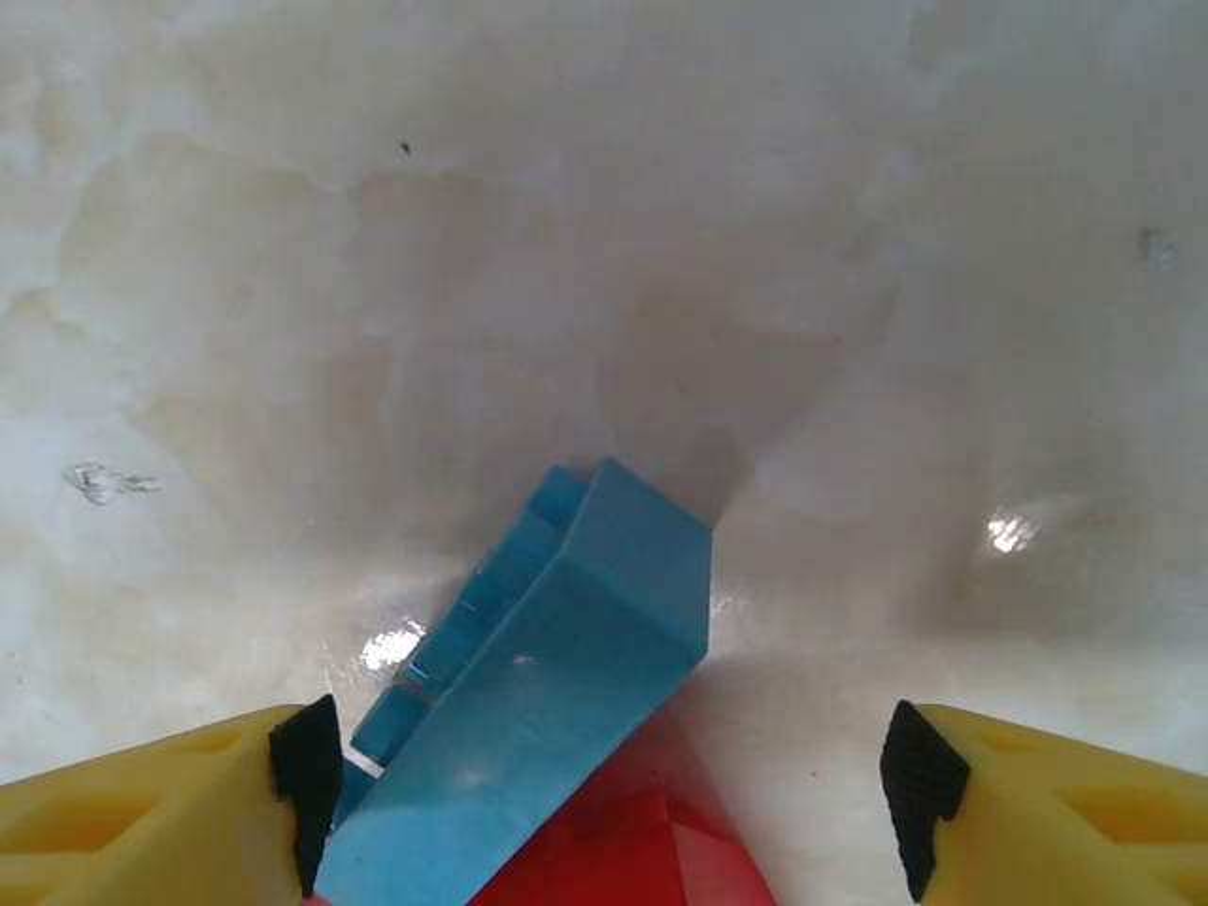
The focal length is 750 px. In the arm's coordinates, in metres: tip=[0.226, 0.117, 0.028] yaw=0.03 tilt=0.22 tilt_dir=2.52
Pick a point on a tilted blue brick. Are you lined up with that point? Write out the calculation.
Tilted blue brick: at (548, 737)
Going straight down, the gripper lands at: (609, 741)
Offset right in the picture ~ -0.006 m
Offset up in the picture ~ 0.008 m
Picture right, in the arm's axes = (cos(yaw), sin(yaw)) = (cos(0.03), sin(0.03)) = (1.000, 0.030)
Picture up, in the arm's axes = (-sin(yaw), cos(yaw)) = (-0.030, 1.000)
Move = offset right * picture right + offset up * picture up = -0.006 * (1.000, 0.030) + 0.008 * (-0.030, 1.000) = (-0.006, 0.008) m
New position = tip + move = (0.226, 0.117) + (-0.006, 0.008) = (0.220, 0.125) m
Length of the move = sqrt((-0.006)**2 + 0.008**2) = 0.010 m
Lined up (within 0.02 m)? 0.010 < 0.02, so yes
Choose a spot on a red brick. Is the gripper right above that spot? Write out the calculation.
Red brick: at (633, 861)
Going straight down, the gripper lands at: (609, 741)
Offset right in the picture ~ 0.002 m
Offset up in the picture ~ -0.024 m
Picture right, in the arm's axes = (cos(yaw), sin(yaw)) = (cos(0.03), sin(0.03)) = (1.000, 0.030)
Picture up, in the arm's axes = (-sin(yaw), cos(yaw)) = (-0.030, 1.000)
Move = offset right * picture right + offset up * picture up = 0.002 * (1.000, 0.030) + (-0.024) * (-0.030, 1.000) = (0.003, -0.024) m
New position = tip + move = (0.226, 0.117) + (0.003, -0.024) = (0.229, 0.093) m
Length of the move = sqrt(0.003**2 + (-0.024)**2) = 0.024 m
Lined up (within 0.02 m)? 0.024 >= 0.02, so no
